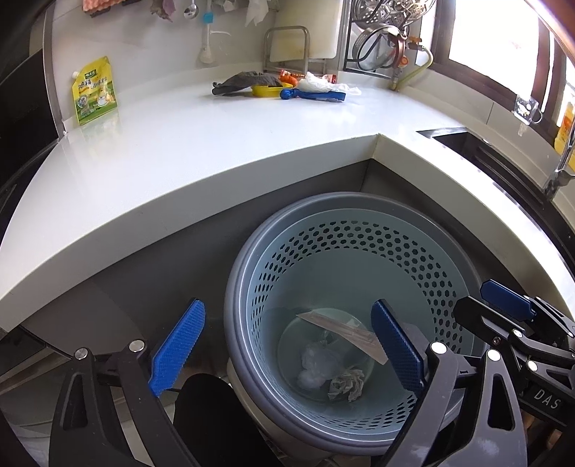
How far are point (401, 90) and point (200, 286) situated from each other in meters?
0.87

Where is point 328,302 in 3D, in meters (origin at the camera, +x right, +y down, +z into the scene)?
(0.074, 0.122, 0.379)

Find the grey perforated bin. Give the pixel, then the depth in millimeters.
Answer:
(248, 287), 181 millimeters

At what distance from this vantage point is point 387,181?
27.5cm

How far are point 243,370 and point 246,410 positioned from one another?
0.26 meters

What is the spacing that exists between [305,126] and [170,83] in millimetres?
539

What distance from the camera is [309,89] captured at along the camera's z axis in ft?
1.03

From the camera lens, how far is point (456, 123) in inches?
17.52

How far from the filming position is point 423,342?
0.07 metres

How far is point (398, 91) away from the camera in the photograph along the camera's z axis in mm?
624

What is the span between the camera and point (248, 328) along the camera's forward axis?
152 mm

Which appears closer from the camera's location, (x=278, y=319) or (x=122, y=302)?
(x=122, y=302)

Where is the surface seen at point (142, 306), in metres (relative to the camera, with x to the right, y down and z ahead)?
(-0.143, 0.071, 0.176)

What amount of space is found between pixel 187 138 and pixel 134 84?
0.51 m

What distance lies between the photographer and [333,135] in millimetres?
209

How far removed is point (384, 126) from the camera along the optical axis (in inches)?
10.08

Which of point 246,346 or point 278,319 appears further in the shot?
point 278,319

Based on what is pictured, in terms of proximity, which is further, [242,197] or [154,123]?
[154,123]
